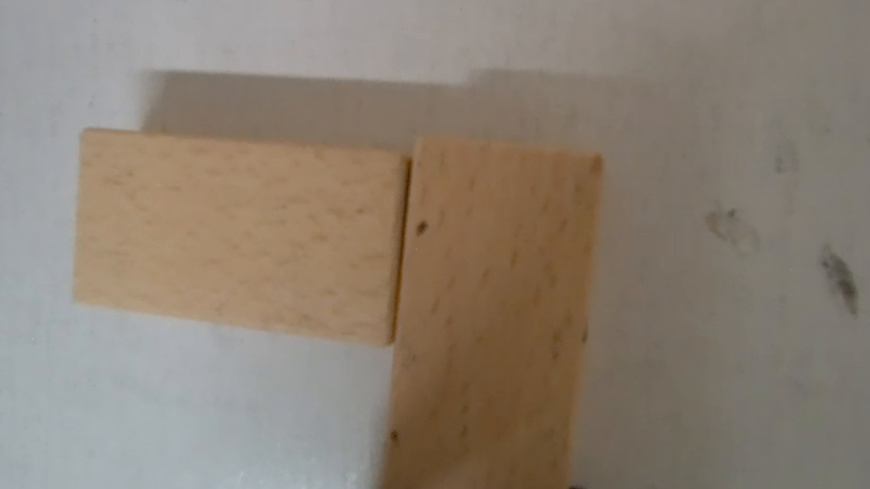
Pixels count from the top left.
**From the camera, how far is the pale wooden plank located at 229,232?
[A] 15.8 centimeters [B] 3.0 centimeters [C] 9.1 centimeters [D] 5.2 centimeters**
C

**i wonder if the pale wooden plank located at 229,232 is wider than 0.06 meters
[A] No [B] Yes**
A

